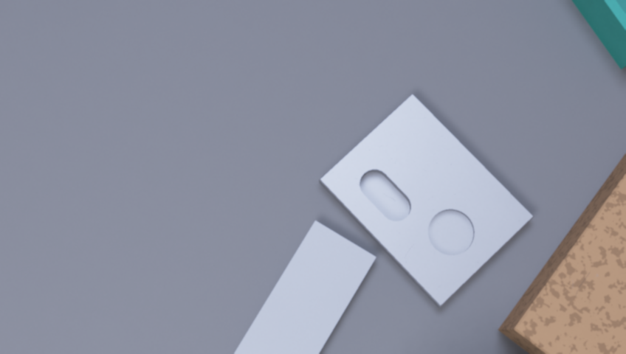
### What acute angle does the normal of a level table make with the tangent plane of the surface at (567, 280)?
90°

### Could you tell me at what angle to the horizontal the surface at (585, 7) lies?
90°

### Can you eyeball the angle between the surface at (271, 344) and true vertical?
90°

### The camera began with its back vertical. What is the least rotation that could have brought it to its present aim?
80°

